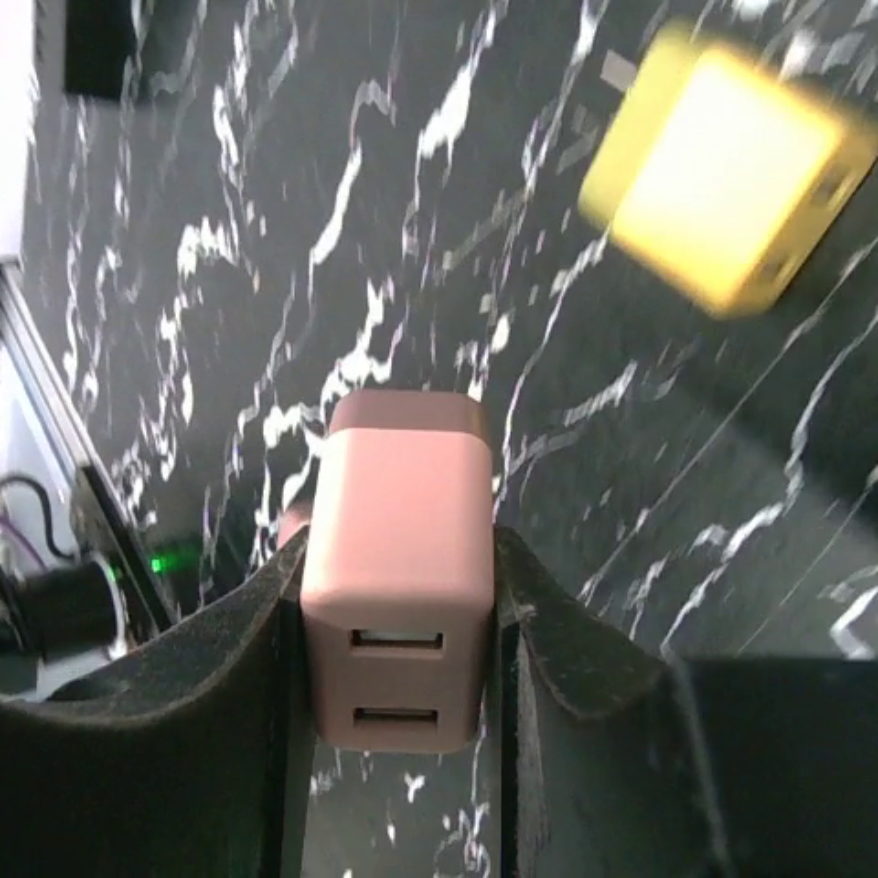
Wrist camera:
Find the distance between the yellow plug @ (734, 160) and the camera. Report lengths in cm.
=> The depth is 14.9 centimetres.
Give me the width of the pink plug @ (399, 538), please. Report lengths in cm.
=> Close to 2.6 centimetres.
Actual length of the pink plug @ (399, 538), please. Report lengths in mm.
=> Approximately 58 millimetres.
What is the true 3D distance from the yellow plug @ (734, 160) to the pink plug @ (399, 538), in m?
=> About 0.098 metres.
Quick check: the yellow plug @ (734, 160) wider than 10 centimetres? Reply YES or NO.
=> NO
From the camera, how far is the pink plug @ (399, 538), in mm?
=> The pink plug @ (399, 538) sits about 113 millimetres away.
